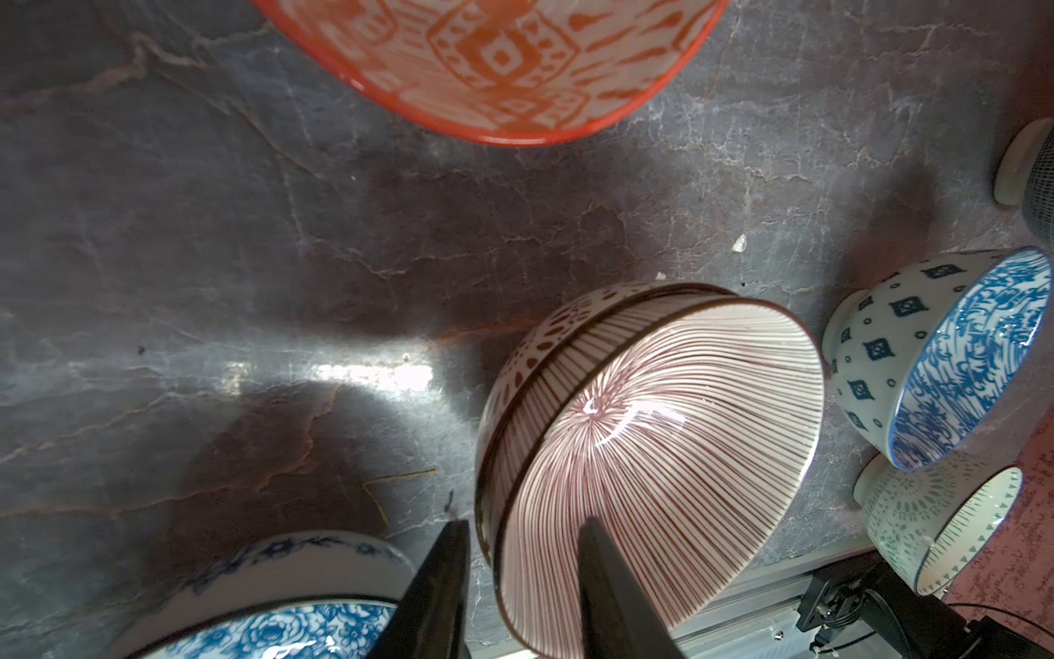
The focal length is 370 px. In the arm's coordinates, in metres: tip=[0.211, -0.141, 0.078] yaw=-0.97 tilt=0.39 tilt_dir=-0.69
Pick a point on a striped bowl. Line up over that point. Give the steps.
Striped bowl: at (653, 413)
Going straight down, the gripper lands at: (463, 398)
Offset right in the image ≈ 0.070 m
Offset up in the image ≈ -0.002 m
Image right, in the arm's axes = (cos(yaw), sin(yaw)) = (cos(-0.97), sin(-0.97)) = (0.565, -0.825)
Image up, in the arm's axes = (-sin(yaw), cos(yaw)) = (0.825, 0.565)
Move = offset right × image right + offset up × image up = 0.070 × (0.565, -0.825) + (-0.002) × (0.825, 0.565) = (0.038, -0.059) m
Target = tip + move = (0.211, -0.141) + (0.038, -0.059) = (0.249, -0.200) m
Length of the move = √(0.038² + (-0.059)²) = 0.070 m
Lined up already (within 0.02 m)? 0.070 ≥ 0.02, so no
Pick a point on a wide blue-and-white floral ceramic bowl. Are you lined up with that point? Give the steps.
Wide blue-and-white floral ceramic bowl: at (928, 341)
Going straight down, the gripper lands at: (463, 398)
Offset right in the image ≈ 0.197 m
Offset up in the image ≈ 0.017 m
Image right, in the arm's axes = (cos(yaw), sin(yaw)) = (cos(-0.97), sin(-0.97)) = (0.565, -0.825)
Image up, in the arm's axes = (-sin(yaw), cos(yaw)) = (0.825, 0.565)
Move = offset right × image right + offset up × image up = 0.197 × (0.565, -0.825) + 0.017 × (0.825, 0.565) = (0.125, -0.153) m
Target = tip + move = (0.211, -0.141) + (0.125, -0.153) = (0.336, -0.294) m
Length of the move = √(0.125² + (-0.153)²) = 0.198 m
Lined up (within 0.02 m)? 0.198 ≥ 0.02, so no
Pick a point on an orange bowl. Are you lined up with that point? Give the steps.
Orange bowl: at (499, 72)
Going straight down, the gripper lands at: (463, 398)
Offset right in the image ≈ 0.011 m
Offset up in the image ≈ 0.106 m
Image right, in the arm's axes = (cos(yaw), sin(yaw)) = (cos(-0.97), sin(-0.97)) = (0.565, -0.825)
Image up, in the arm's axes = (-sin(yaw), cos(yaw)) = (0.825, 0.565)
Move = offset right × image right + offset up × image up = 0.011 × (0.565, -0.825) + 0.106 × (0.825, 0.565) = (0.094, 0.051) m
Target = tip + move = (0.211, -0.141) + (0.094, 0.051) = (0.305, -0.090) m
Length of the move = √(0.094² + 0.051²) = 0.107 m
Lined up (within 0.02 m)? 0.107 ≥ 0.02, so no
